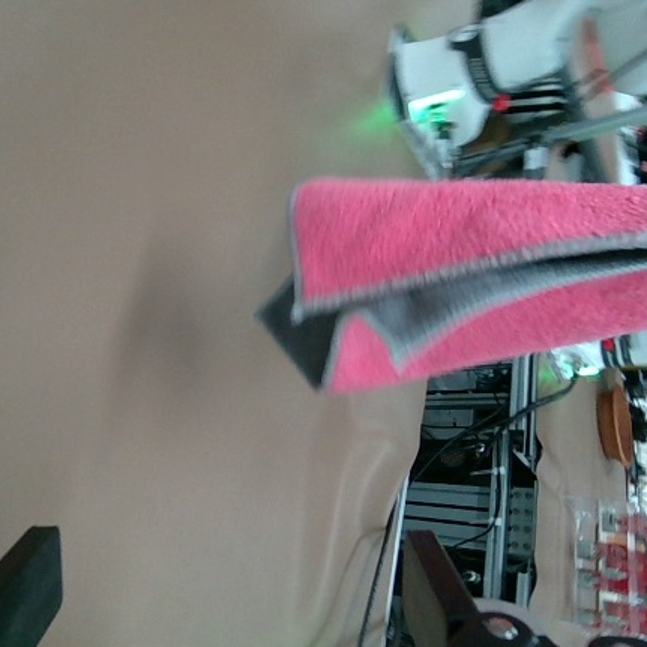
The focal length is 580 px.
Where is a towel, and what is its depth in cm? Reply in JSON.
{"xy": [425, 278], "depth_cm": 30.1}
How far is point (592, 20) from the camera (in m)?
0.837
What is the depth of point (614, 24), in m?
0.818
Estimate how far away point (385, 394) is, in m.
0.836
